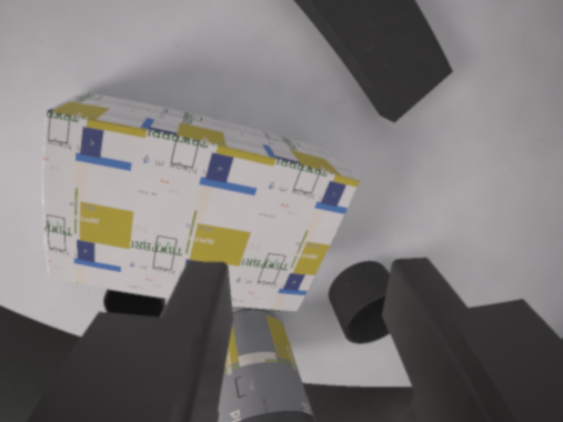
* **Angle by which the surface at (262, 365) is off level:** 90 degrees
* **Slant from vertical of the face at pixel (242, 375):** 0 degrees
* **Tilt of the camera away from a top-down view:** 33 degrees
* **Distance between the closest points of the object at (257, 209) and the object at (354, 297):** 6 centimeters
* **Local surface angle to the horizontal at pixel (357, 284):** 88 degrees
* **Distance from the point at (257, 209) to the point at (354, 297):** 13 centimeters
